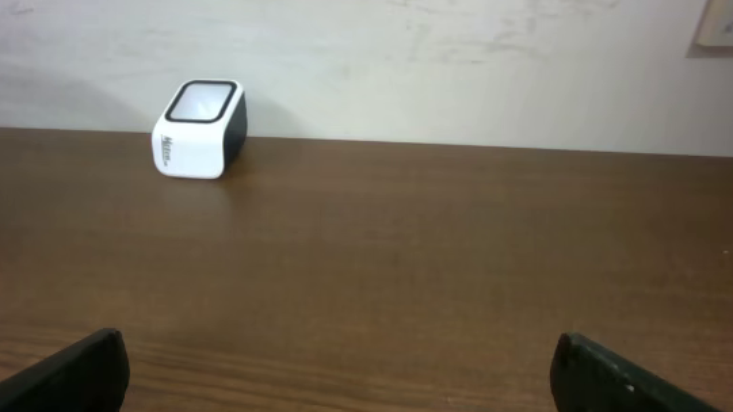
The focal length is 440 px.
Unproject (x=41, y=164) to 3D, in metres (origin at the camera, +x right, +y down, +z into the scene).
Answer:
(-0.430, -0.054, 0.549)

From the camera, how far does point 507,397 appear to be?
0.28 metres

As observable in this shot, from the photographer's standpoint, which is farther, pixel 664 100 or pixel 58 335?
pixel 664 100

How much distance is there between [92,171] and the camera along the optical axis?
0.54m

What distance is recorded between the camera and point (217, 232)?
1.400ft

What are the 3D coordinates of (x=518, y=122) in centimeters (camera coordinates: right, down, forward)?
(20.5, -11.3, 60.6)

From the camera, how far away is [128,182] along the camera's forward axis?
0.51m

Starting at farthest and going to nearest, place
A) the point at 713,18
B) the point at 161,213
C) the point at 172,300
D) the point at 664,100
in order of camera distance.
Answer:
the point at 664,100 > the point at 713,18 > the point at 161,213 > the point at 172,300

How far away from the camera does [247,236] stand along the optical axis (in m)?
0.42

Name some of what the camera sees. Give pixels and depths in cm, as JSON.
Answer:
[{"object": "white wall", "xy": [450, 45], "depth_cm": 56.0}]

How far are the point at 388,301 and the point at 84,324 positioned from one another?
0.760 ft

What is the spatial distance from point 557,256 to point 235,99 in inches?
15.77

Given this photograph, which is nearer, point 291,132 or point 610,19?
point 610,19

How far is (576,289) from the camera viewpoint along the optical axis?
1.218 ft

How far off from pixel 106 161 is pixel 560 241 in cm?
55.3

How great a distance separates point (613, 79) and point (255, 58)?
0.47m

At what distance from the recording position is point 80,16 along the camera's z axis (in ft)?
1.86

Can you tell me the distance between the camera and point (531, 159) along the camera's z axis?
58.9cm
